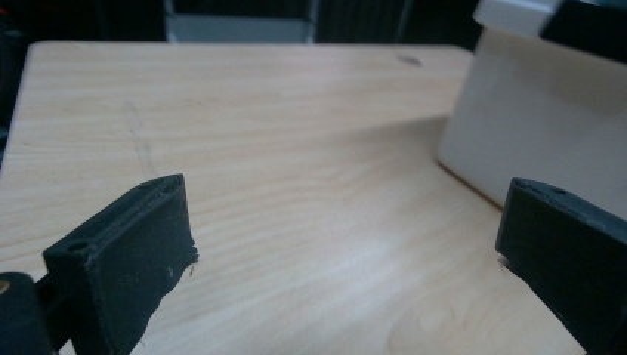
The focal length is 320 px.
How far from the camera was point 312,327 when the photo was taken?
0.148 metres

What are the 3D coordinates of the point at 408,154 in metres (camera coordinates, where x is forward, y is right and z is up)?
(0.287, 0.085, 0.021)

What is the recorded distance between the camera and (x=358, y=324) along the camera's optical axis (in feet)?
0.499

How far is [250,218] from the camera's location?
0.198m

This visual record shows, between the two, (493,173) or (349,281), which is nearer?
(349,281)

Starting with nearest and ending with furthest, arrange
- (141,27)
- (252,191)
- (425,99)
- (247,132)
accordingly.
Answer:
(252,191) < (247,132) < (425,99) < (141,27)

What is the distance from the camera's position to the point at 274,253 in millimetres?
179

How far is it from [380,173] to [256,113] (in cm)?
13.6

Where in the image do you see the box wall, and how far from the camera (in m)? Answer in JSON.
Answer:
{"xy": [531, 124], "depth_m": 0.214}

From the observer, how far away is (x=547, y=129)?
0.682ft

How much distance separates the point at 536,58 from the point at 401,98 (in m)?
0.198

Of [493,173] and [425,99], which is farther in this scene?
[425,99]

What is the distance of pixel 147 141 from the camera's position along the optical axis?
0.818 ft

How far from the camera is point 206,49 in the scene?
0.441 metres

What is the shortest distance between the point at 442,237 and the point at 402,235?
0.027m

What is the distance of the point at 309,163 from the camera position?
0.254m

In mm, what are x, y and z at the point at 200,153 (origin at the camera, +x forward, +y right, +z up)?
(246, -87, 19)

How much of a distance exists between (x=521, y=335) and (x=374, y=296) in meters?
0.074
